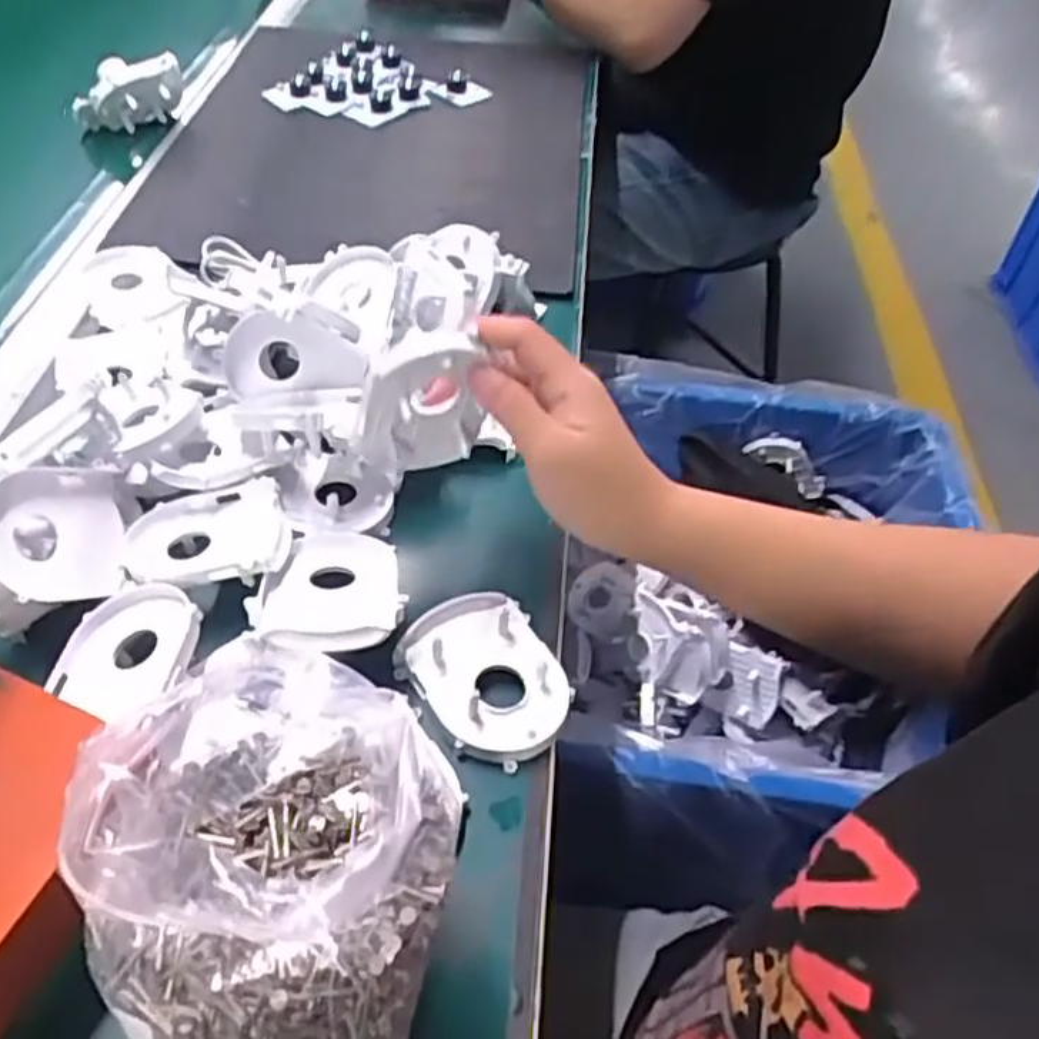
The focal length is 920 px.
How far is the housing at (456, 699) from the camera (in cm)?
44.0
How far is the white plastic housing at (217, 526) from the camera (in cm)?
47.6
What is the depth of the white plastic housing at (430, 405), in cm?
43.6
